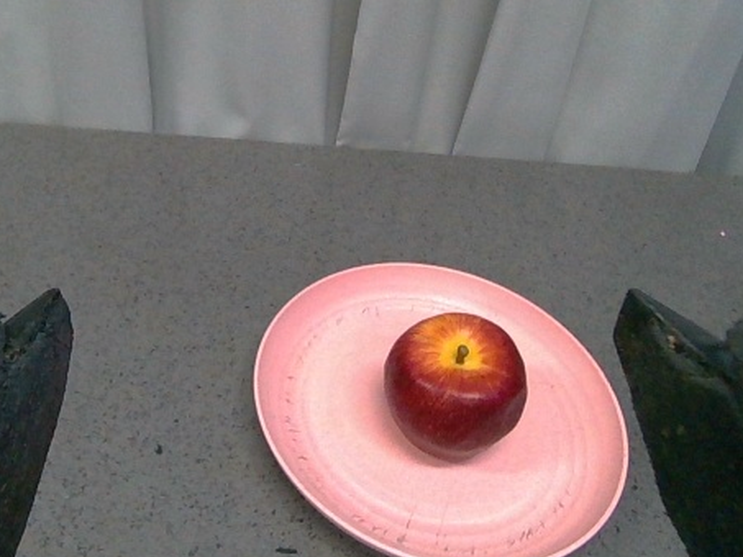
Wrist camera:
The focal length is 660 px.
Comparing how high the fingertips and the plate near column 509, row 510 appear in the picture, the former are higher.
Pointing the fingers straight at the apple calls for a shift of 8.8 centimeters right and 19.9 centimeters down.
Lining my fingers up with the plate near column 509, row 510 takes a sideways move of 12.1 centimeters right.
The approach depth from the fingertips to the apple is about 18.4 centimeters.
